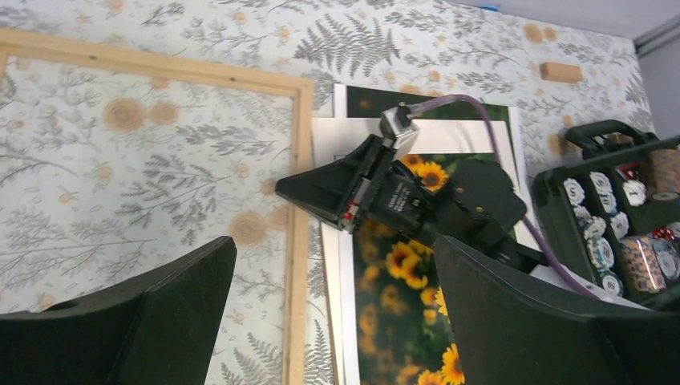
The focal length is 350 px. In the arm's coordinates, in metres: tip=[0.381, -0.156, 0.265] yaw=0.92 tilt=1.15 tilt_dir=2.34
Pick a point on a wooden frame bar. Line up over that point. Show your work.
Wooden frame bar: at (26, 44)
Spot straight below the gripper: (270, 267)
Gap right in the picture ~ -0.260 m
Gap up in the picture ~ 0.222 m
Picture right, in the arm's axes = (cos(yaw), sin(yaw)) = (cos(0.92), sin(0.92)) = (0.606, 0.796)
Picture up, in the arm's axes = (-sin(yaw), cos(yaw)) = (-0.796, 0.606)
Move = gap right * picture right + gap up * picture up = -0.260 * (0.606, 0.796) + 0.222 * (-0.796, 0.606) = (-0.334, -0.072) m
Target = tip + move = (0.381, -0.156) + (-0.334, -0.072) = (0.047, -0.228) m
Distance to move = sqrt((-0.334)**2 + (-0.072)**2) = 0.342 m
Lined up to begin with (within 0.02 m)? 0.342 >= 0.02, so no
